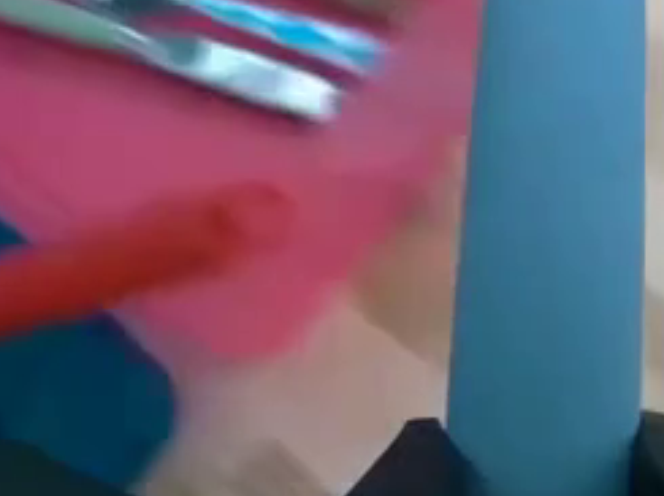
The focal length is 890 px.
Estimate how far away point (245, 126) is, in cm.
30.6
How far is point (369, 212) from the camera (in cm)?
28.1
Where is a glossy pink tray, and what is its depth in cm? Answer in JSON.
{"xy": [66, 131], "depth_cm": 32.3}
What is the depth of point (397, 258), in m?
0.27
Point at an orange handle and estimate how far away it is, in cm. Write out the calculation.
Pixel: (33, 288)
Edge pixels: (69, 239), (94, 314)
Apparent size = sqrt((94 - 69)^2 + (314 - 239)^2) = 79 px
True size: about 1.7 cm
Distance = focal length * true size / apparent size = 890 * 1.7 / 79 = 19.2 cm
